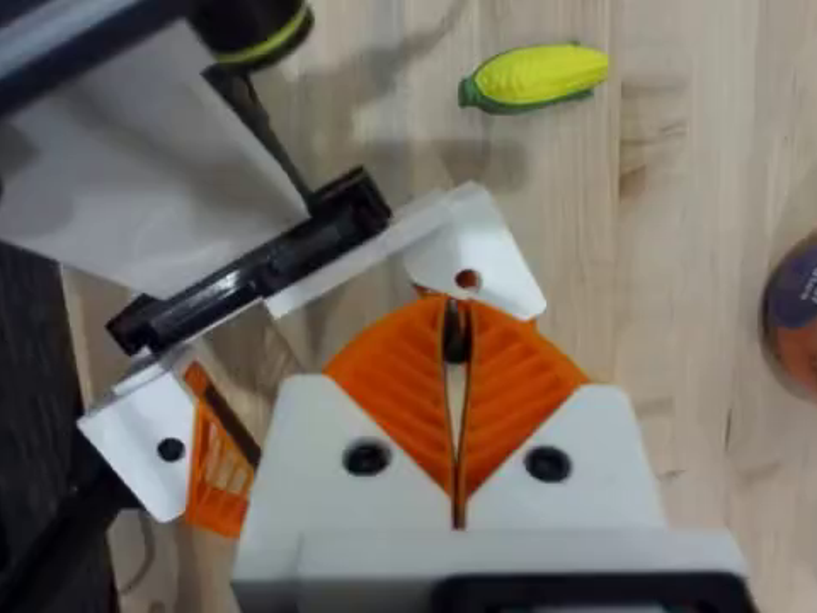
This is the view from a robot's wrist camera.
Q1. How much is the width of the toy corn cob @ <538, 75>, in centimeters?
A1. Probably around 3.5 centimeters.

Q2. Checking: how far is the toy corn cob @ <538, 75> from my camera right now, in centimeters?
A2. 36.4 centimeters, roughly.

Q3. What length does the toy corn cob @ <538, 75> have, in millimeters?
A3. It measures roughly 92 millimeters.

